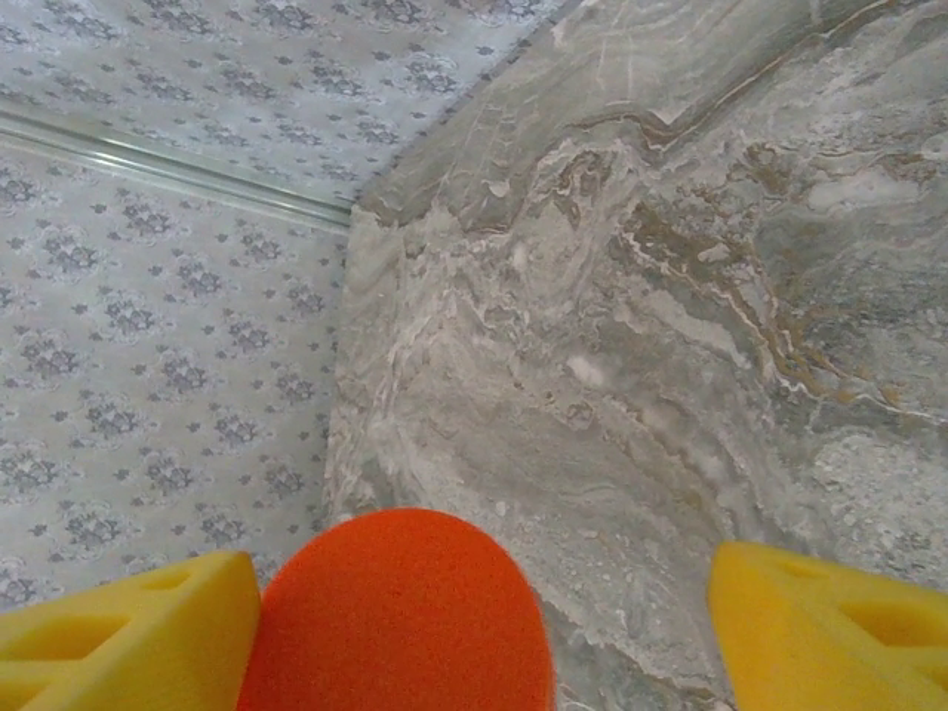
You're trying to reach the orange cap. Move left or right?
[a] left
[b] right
[a] left
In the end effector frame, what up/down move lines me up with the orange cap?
down 0.8 centimeters
